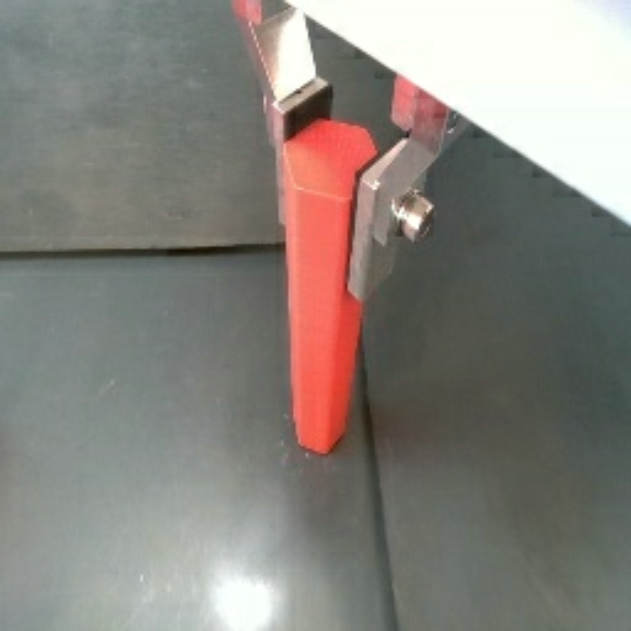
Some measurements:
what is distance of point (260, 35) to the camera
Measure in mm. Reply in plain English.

The estimated depth of point (260, 35) from the camera is 116 mm.

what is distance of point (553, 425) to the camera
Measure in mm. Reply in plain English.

The estimated depth of point (553, 425) from the camera is 163 mm.

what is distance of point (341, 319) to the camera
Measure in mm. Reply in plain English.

The estimated depth of point (341, 319) from the camera is 154 mm.

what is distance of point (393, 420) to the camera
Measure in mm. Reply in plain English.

The estimated depth of point (393, 420) from the camera is 223 mm.

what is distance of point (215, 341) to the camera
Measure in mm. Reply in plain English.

The estimated depth of point (215, 341) from the camera is 275 mm.

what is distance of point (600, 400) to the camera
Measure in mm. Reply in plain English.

The estimated depth of point (600, 400) from the camera is 154 mm.

